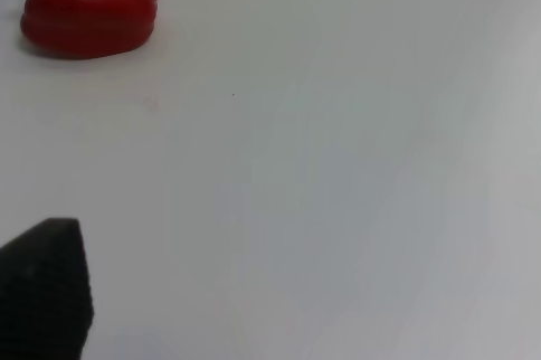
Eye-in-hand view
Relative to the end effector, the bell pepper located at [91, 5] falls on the left.
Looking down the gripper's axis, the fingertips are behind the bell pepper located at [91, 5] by 347 mm.
